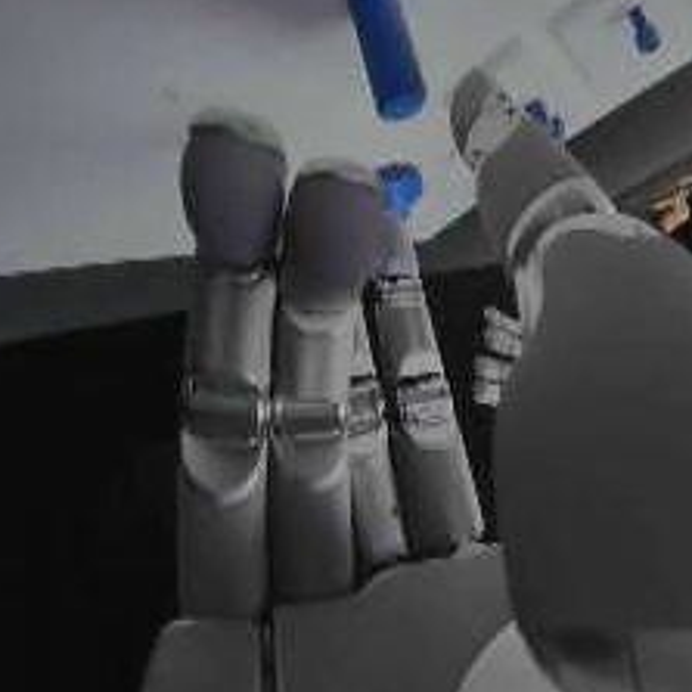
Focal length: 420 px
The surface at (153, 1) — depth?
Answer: roughly 0.102 m
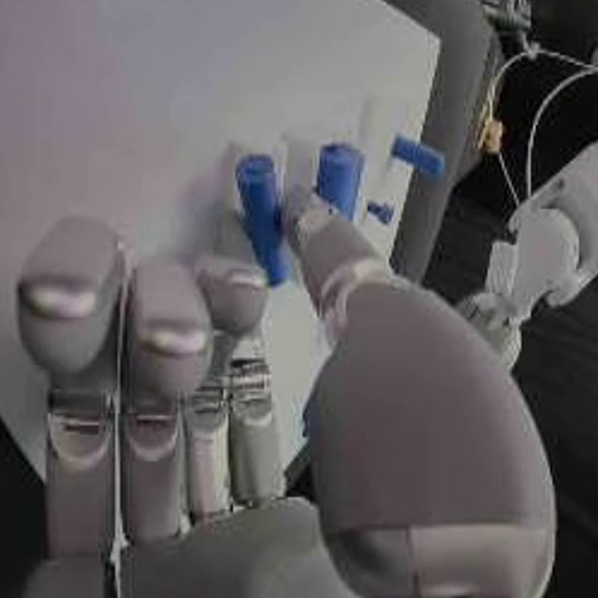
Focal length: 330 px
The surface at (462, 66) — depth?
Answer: roughly 0.404 m
